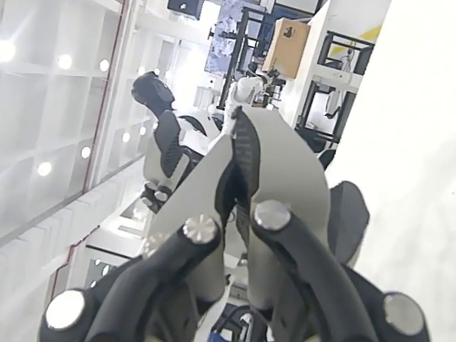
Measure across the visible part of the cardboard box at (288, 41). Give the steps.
Real size: about 28.1 cm
Endpoints: (279, 72), (295, 20)
Apparent size = sqrt((295 - 279)^2 + (72 - 20)^2) = 54 px
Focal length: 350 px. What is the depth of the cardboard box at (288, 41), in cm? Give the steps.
Distance from the camera = focal length * real size / apparent size = 350 * 28.1 / 54 = 182.1 cm
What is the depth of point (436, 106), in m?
0.325
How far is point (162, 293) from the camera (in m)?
0.075
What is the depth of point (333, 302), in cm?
6.9
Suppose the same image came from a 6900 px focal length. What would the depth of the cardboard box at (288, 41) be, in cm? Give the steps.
Distance from the camera = focal length * real size / apparent size = 6900 * 28.1 / 54 = 3590.6 cm
